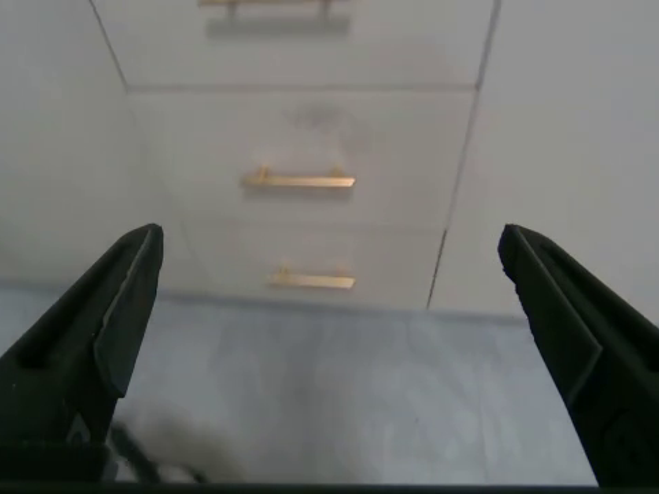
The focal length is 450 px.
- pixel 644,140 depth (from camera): 19.3 in
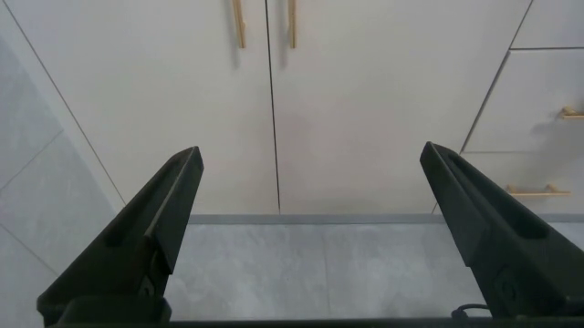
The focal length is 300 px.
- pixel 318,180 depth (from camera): 27.2 in
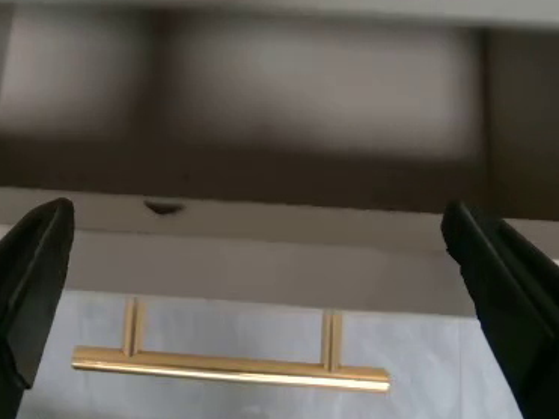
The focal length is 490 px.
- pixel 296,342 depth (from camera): 25.3 in
